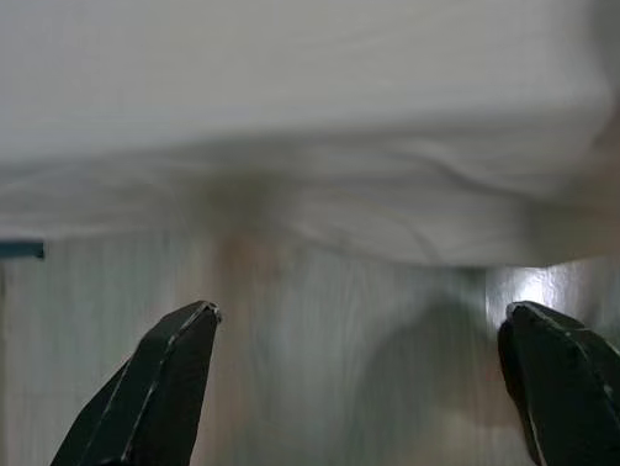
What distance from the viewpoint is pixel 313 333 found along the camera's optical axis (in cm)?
67.7

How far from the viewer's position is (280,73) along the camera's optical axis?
224 mm

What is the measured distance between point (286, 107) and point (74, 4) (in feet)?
0.431

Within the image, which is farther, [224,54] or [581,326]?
[224,54]

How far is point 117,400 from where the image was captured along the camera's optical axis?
76mm

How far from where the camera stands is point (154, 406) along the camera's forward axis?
76mm

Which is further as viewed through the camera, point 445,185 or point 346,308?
point 346,308

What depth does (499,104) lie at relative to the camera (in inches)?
7.73

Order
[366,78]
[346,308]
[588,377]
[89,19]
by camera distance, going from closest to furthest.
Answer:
[588,377], [366,78], [89,19], [346,308]

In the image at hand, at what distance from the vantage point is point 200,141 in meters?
0.247

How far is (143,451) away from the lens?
0.232ft

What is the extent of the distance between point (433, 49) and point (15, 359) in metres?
0.922

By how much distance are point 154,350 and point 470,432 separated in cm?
60.8

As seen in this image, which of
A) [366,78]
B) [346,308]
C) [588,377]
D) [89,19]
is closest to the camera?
[588,377]

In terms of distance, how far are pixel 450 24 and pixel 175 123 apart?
0.435 feet

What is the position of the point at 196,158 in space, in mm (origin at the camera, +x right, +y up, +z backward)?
(-58, 38, -262)

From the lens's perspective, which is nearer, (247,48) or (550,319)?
(550,319)

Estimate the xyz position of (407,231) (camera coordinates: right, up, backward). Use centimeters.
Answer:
(6.7, 0.1, -34.1)

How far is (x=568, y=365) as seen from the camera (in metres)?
0.086

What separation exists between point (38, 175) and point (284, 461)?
550 mm

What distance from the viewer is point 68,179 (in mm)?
309

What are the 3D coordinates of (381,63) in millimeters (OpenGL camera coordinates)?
(30, 71, -210)

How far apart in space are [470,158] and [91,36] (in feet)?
0.646
